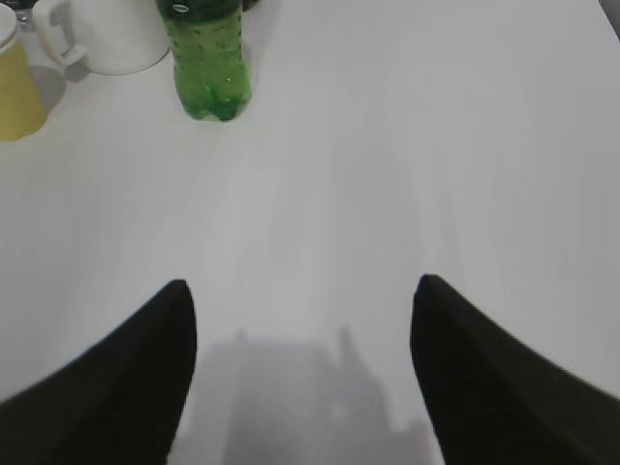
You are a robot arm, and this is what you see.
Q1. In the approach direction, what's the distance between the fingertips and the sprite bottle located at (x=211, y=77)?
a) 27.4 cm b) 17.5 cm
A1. a

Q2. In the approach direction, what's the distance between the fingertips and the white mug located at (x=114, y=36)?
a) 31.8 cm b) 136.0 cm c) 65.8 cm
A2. a

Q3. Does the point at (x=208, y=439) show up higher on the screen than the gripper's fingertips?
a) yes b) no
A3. b

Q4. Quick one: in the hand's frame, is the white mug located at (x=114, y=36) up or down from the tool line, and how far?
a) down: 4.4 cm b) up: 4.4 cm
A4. b

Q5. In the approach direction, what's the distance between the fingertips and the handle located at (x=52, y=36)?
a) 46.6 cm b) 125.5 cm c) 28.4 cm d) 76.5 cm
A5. c

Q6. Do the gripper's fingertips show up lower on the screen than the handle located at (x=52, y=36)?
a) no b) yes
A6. b

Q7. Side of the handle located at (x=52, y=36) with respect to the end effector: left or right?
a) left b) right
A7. a

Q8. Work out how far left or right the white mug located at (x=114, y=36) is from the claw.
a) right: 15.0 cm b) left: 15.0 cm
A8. b

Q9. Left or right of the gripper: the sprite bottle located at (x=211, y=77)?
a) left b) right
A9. a

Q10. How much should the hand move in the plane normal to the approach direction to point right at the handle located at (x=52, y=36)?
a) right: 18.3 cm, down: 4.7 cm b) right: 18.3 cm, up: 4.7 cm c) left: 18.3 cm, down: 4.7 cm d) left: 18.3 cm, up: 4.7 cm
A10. d

